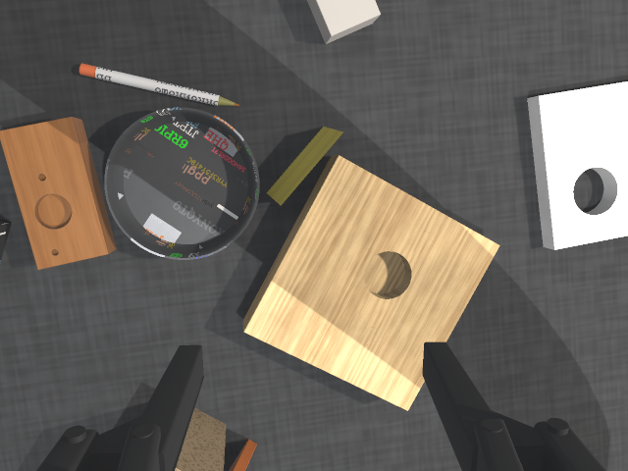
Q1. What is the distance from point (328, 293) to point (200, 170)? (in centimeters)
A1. 16

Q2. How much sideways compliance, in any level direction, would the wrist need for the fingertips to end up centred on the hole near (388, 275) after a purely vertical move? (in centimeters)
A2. 12

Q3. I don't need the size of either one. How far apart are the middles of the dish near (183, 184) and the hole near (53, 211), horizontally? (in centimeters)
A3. 11

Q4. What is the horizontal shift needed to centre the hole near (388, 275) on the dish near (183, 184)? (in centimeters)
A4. 20

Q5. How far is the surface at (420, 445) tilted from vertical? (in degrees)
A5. 90

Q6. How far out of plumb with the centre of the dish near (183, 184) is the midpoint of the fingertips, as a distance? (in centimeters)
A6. 8

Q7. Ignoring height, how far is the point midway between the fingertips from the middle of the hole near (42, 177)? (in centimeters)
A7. 19

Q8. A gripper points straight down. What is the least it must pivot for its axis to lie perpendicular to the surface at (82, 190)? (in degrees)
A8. 0

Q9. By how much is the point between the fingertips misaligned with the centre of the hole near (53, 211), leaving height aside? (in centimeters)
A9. 18

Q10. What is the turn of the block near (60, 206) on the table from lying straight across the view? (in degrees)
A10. 78

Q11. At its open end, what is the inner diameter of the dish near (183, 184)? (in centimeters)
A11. 13

